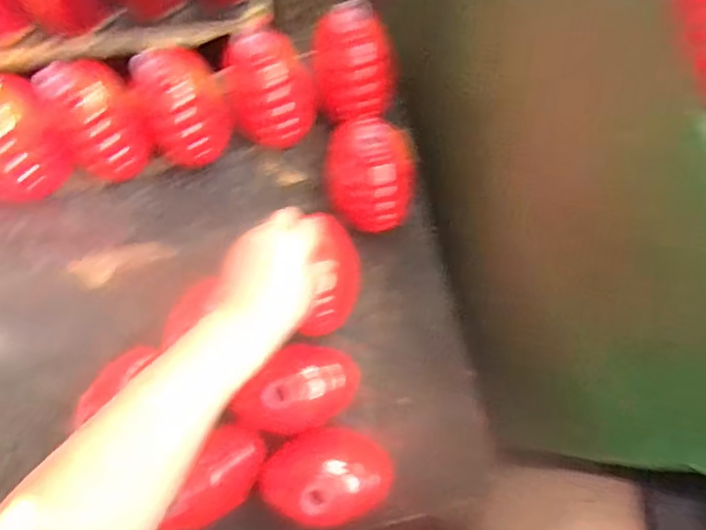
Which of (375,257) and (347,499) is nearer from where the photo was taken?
(347,499)

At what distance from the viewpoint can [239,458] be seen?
554 millimetres

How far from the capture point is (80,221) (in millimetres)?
704

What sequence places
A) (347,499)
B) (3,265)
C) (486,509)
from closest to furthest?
(347,499)
(486,509)
(3,265)

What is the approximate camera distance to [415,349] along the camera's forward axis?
682 millimetres

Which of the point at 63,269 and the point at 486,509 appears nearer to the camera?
the point at 486,509

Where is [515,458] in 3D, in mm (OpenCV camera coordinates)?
(194, 231, 628)

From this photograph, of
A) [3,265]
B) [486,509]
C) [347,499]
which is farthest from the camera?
[3,265]

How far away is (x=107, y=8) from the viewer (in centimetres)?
69.0

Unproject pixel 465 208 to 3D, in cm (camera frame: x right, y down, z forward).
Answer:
(15.0, -7.5, 70.0)

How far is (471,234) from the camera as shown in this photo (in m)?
0.696

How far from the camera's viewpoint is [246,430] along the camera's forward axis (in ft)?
1.929

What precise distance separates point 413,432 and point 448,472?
63 mm

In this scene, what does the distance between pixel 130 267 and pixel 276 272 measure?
1.137 ft

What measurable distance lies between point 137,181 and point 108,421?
409 millimetres

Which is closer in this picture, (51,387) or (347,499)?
(347,499)

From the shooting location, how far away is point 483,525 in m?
0.624

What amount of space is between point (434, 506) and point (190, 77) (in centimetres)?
58.2

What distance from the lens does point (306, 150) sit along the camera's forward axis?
71.5 cm

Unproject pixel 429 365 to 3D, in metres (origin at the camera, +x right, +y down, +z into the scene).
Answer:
(0.098, 0.130, 0.678)

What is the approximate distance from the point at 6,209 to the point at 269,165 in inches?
13.50

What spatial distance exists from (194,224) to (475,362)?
413 millimetres

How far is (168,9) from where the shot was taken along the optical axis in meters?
0.714
